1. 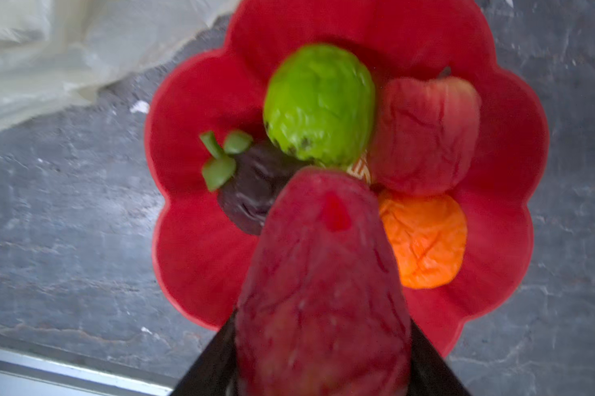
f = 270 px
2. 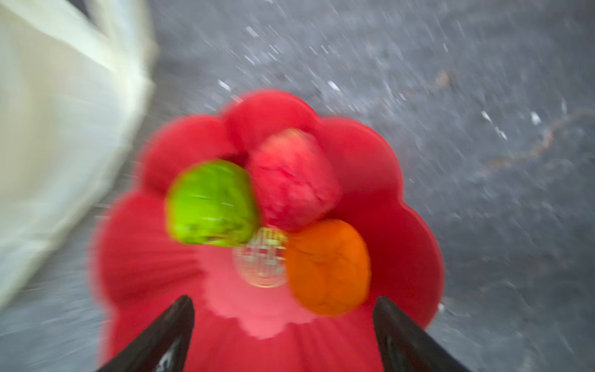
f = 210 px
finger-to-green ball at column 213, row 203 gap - 8.2 cm.
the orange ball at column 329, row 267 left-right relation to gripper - Right.
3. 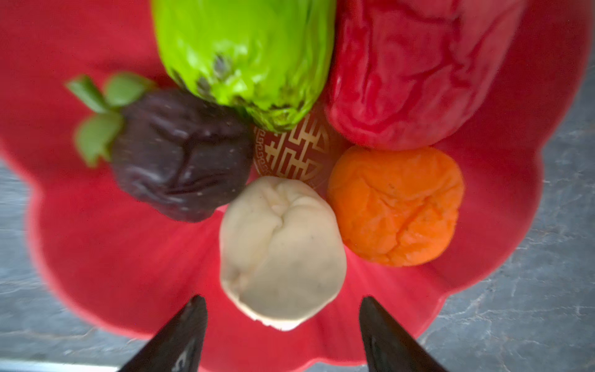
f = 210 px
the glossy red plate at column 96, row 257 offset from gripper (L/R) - 9.0 cm left.
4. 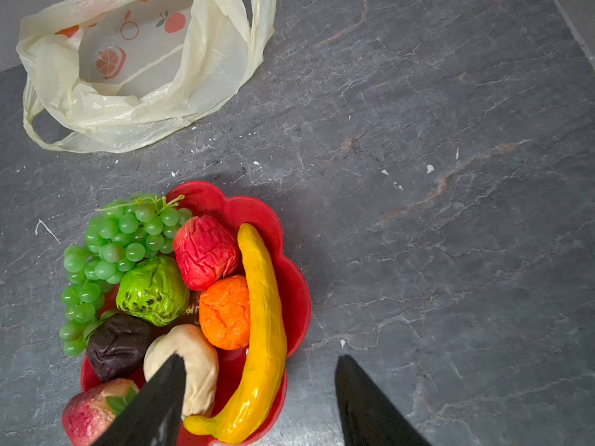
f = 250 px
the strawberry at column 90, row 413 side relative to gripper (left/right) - Left.
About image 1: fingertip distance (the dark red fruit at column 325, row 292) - 3.4 cm.
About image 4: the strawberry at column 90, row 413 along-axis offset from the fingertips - 5.2 cm.
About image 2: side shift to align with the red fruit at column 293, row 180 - 0.7 cm right.
